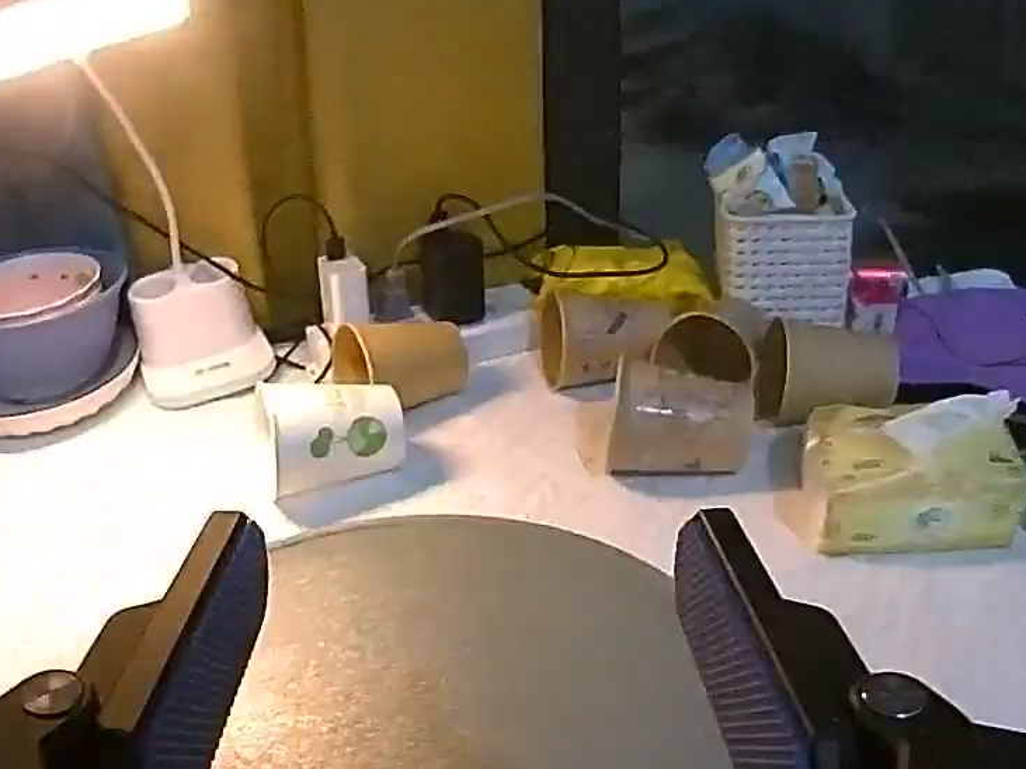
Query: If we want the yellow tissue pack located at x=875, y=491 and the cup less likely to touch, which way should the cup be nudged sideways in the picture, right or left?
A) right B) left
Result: B)
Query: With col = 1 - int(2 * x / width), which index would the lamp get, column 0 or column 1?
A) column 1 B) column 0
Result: A)
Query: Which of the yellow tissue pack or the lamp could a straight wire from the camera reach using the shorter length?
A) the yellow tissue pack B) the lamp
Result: A)
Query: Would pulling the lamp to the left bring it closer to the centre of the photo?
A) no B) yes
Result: A)
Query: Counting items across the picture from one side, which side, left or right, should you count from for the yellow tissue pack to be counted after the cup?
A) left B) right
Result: A)
